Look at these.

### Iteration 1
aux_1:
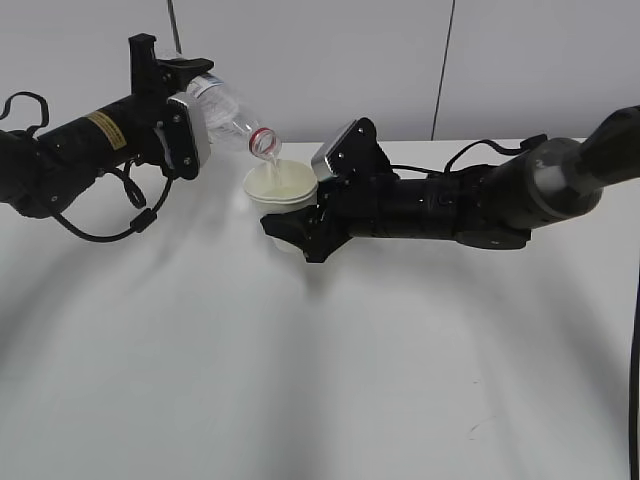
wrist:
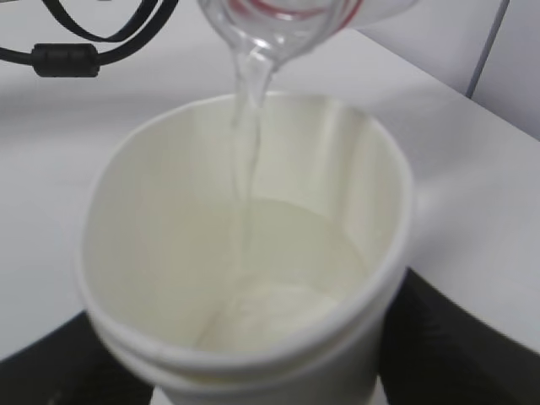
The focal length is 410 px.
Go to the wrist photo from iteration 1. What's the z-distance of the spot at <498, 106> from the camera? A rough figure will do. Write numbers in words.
thirty-seven centimetres
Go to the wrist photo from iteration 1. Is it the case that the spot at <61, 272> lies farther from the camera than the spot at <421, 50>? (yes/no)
no

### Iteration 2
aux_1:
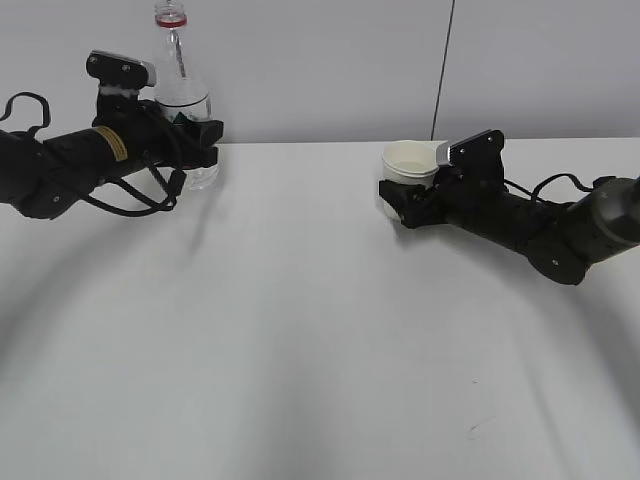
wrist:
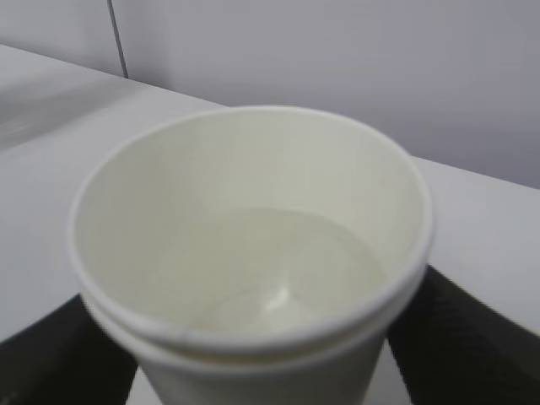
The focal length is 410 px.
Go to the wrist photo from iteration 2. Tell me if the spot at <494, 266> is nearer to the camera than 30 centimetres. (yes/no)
yes

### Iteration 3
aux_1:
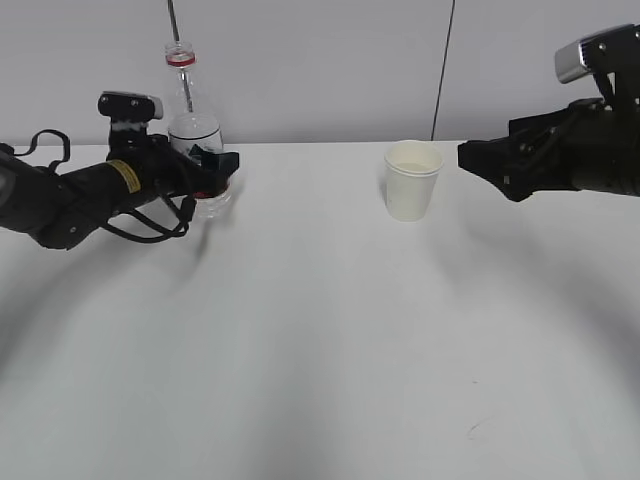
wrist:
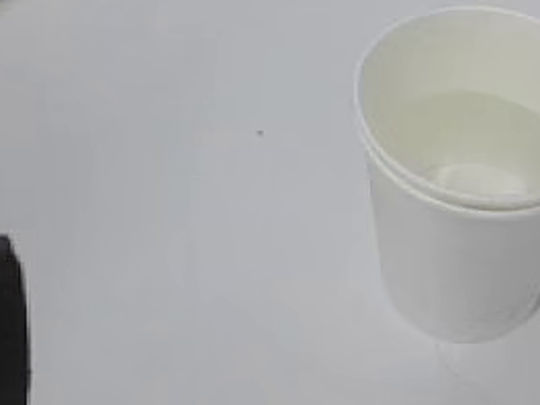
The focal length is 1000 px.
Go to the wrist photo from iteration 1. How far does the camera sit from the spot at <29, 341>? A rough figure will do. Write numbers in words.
twenty centimetres
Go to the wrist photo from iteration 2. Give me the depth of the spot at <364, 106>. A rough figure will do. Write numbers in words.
thirty-one centimetres
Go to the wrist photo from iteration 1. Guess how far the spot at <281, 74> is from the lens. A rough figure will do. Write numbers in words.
forty-one centimetres
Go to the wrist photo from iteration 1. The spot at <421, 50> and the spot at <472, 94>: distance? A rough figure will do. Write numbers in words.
seven centimetres
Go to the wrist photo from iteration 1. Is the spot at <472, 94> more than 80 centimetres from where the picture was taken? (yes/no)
no
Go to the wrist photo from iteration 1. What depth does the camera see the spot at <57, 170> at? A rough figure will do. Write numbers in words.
thirty centimetres
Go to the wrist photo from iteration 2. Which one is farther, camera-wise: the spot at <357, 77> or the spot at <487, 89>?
the spot at <357, 77>
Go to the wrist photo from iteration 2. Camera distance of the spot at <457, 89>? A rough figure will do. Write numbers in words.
twenty-seven centimetres
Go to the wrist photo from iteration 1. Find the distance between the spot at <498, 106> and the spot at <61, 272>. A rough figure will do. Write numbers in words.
thirty-seven centimetres
